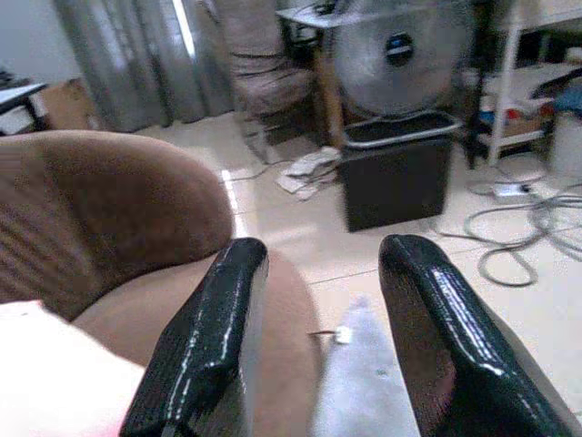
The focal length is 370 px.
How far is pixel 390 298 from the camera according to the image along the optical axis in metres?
0.093

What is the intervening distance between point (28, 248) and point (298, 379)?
21.09 inches

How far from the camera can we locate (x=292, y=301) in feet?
2.219

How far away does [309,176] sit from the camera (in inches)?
66.27

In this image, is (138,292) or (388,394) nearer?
(388,394)

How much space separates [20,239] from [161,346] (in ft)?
2.511

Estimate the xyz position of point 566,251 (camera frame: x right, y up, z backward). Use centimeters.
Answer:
(84.1, -10.4, -114.1)

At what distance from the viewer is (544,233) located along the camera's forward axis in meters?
1.223

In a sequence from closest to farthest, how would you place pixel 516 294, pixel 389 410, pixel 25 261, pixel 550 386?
pixel 550 386 → pixel 389 410 → pixel 25 261 → pixel 516 294

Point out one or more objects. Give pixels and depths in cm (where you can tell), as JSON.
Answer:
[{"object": "fan", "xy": [401, 54], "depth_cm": 113.2}, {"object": "black box", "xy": [396, 167]}]

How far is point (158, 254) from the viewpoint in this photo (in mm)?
802

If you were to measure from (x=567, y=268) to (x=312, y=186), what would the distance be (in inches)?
38.85

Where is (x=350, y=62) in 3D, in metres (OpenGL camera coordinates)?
(0.178, 0.492, -1.175)

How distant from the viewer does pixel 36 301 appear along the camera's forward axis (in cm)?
64.8

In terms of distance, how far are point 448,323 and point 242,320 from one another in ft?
0.117

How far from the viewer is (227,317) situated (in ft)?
0.216

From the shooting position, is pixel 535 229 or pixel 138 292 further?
pixel 535 229

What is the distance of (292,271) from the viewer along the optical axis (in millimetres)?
771
